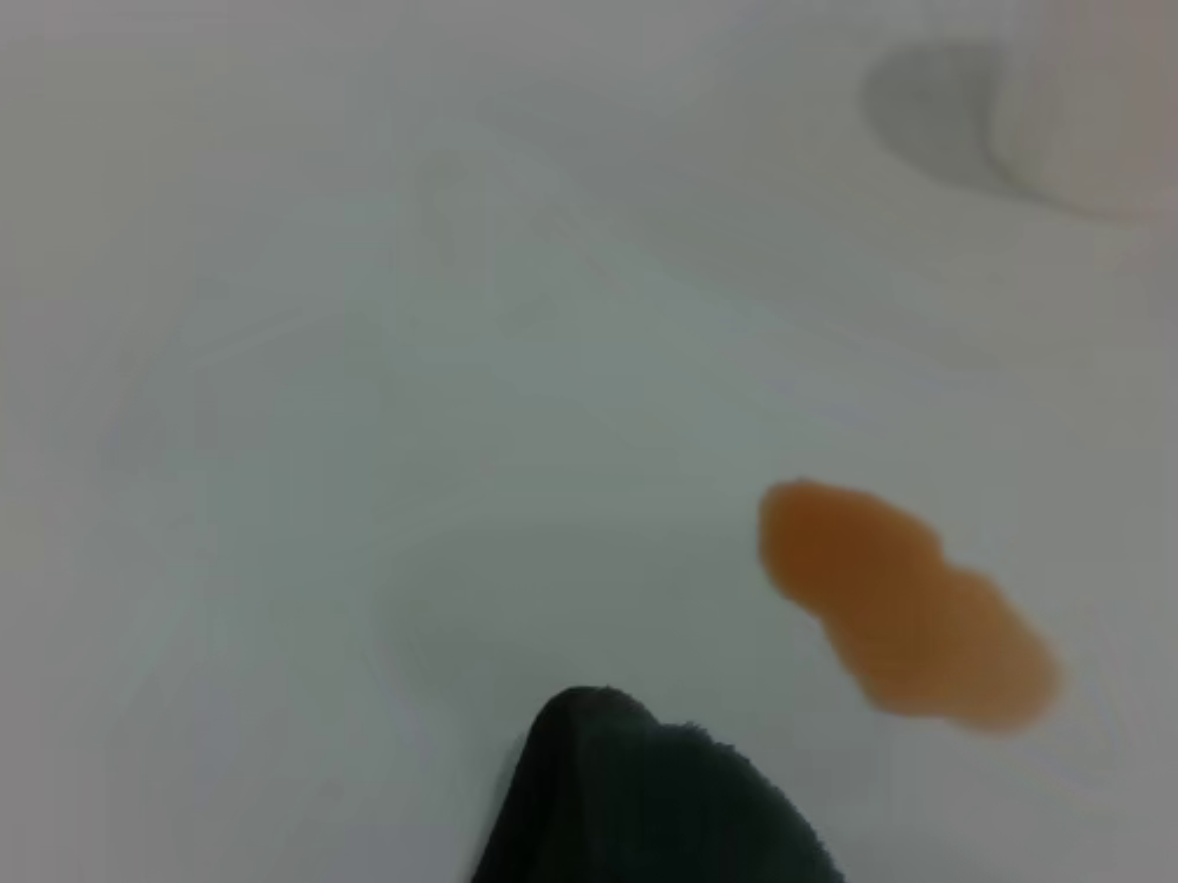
Q: The stains — how long is it?
A: 6.4 cm
Q: Distance of the stains from the lens?
A: 26.8 cm
